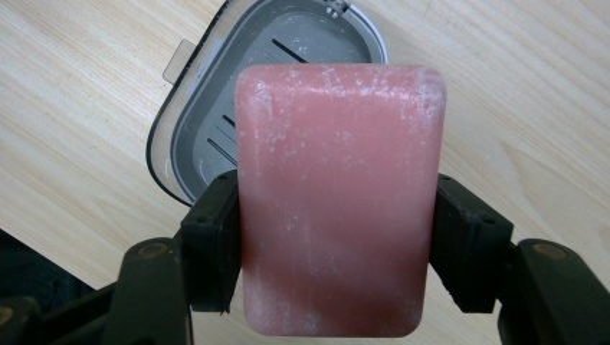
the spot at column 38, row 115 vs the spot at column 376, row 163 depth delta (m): 0.15
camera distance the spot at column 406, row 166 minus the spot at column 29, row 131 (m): -0.15
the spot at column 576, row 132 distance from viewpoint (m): 0.19
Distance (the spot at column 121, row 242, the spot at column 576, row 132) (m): 0.31
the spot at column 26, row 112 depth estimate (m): 0.21
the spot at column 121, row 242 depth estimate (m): 0.23
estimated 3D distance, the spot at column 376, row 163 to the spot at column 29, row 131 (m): 0.26
